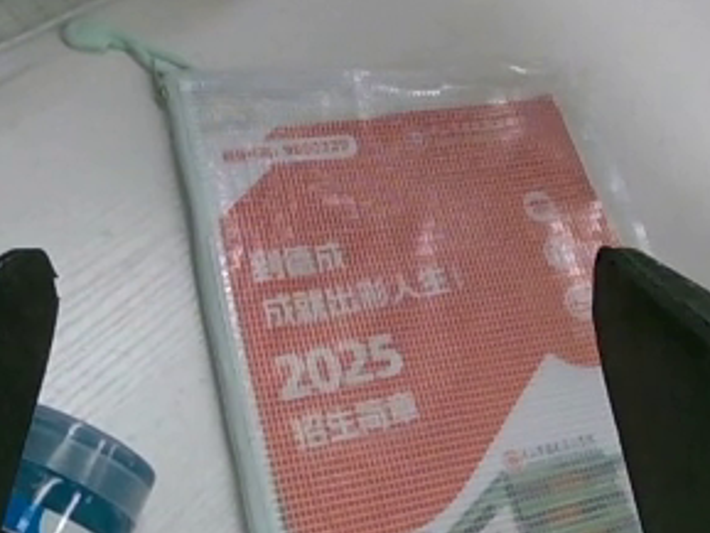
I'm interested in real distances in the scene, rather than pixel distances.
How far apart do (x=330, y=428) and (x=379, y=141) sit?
0.148 meters

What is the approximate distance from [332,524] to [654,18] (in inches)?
14.87

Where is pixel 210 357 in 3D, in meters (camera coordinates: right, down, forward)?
(-0.061, 0.037, 0.408)

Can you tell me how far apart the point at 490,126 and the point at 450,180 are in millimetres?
45

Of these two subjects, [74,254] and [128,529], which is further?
[74,254]

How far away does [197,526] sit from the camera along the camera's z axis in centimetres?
38.0

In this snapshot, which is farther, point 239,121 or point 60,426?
point 239,121

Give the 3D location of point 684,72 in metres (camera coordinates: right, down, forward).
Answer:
(0.201, -0.119, 0.578)

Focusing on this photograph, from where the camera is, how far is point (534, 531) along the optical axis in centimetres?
42.4

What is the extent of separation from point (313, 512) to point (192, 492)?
49 millimetres

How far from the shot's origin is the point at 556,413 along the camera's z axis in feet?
1.483

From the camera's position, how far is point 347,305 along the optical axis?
0.437 m

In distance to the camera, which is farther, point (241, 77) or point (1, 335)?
point (241, 77)

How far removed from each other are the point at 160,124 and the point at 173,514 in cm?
17.4

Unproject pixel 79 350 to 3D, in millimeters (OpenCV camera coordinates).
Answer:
(-110, 33, 390)

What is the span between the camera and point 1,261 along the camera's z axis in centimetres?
13.6

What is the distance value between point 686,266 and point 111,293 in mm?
300

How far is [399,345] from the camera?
43.8 cm

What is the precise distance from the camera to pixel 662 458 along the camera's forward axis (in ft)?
0.385

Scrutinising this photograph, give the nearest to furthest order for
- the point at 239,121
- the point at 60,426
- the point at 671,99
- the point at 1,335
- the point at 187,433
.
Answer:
the point at 1,335 → the point at 60,426 → the point at 187,433 → the point at 239,121 → the point at 671,99

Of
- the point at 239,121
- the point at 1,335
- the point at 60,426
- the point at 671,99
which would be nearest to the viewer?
the point at 1,335

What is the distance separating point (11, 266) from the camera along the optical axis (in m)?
0.134

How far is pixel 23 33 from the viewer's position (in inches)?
17.03
